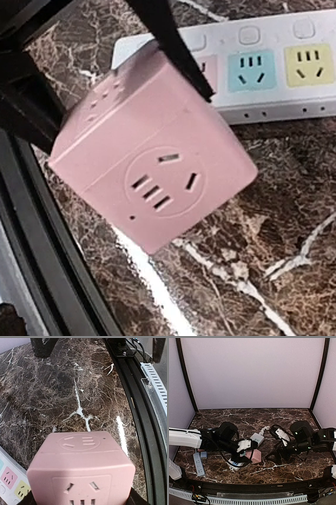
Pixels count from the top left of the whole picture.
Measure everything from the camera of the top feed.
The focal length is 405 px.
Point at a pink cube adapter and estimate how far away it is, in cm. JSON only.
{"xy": [153, 164], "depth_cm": 14.5}
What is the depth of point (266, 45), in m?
0.290
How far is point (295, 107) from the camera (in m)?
0.274
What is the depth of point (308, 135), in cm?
28.6
